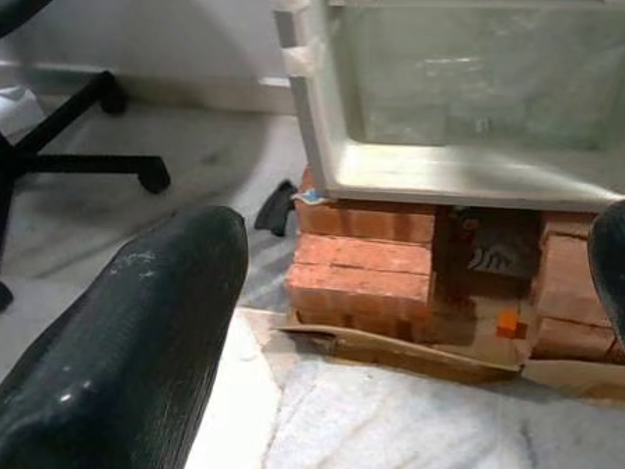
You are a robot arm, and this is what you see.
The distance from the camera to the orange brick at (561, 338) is 0.743 metres.
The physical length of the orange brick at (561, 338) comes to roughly 0.092 metres.
